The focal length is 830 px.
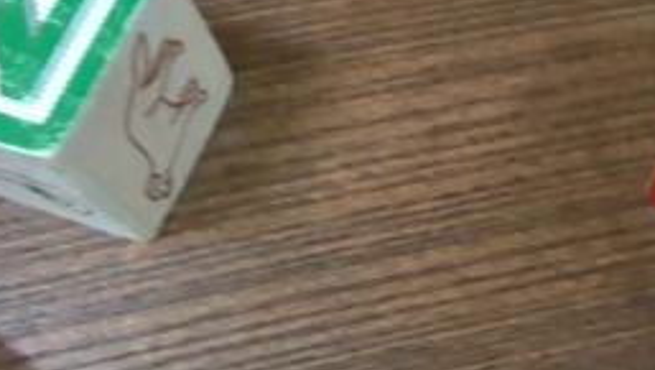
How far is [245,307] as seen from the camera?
12.1 cm

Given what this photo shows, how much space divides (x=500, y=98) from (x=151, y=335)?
0.06 m

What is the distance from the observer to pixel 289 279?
12.2 centimetres

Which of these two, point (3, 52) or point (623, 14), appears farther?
point (623, 14)

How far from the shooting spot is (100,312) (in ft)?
0.41

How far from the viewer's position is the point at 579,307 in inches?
4.41

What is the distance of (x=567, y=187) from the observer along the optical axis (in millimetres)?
119

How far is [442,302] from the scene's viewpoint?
11.6 cm

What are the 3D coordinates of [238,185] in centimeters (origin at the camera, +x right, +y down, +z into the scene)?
(-1.2, 0.0, 12.8)

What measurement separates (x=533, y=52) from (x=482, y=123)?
0.59 inches

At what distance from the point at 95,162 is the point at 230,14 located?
4.3cm

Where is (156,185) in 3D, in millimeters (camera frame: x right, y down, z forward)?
(-23, 0, 122)

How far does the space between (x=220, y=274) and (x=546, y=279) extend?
0.05 metres

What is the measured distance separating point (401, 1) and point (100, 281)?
0.06 meters

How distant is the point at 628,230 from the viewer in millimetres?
115

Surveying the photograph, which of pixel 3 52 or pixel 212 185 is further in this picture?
pixel 212 185

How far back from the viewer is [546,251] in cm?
11.6

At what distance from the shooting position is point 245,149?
0.428 ft

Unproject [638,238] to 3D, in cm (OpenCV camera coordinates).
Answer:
(4.5, 0.8, 11.4)

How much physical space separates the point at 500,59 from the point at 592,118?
0.68 inches
